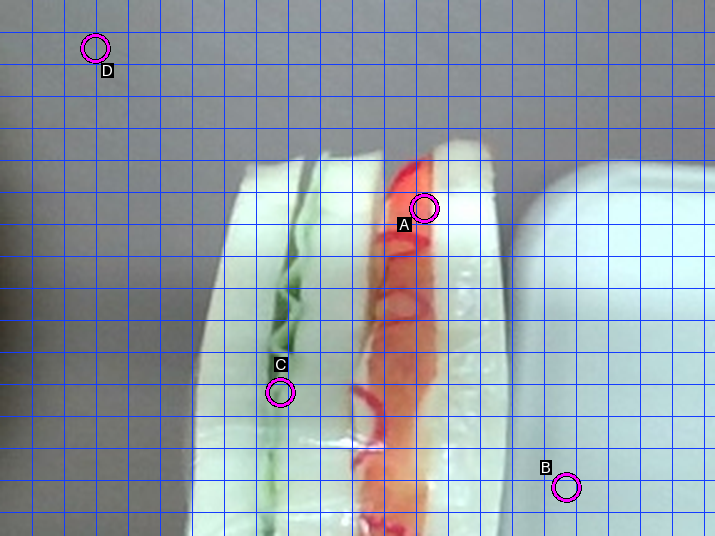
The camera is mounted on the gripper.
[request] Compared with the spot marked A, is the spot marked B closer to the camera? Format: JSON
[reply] {"value": false}
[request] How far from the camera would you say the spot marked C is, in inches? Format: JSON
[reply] {"value_in": 5.3}
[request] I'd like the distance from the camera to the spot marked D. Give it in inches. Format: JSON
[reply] {"value_in": 12.2}
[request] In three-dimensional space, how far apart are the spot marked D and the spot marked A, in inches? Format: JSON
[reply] {"value_in": 7.5}
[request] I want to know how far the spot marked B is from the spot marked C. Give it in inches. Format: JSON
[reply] {"value_in": 8.5}
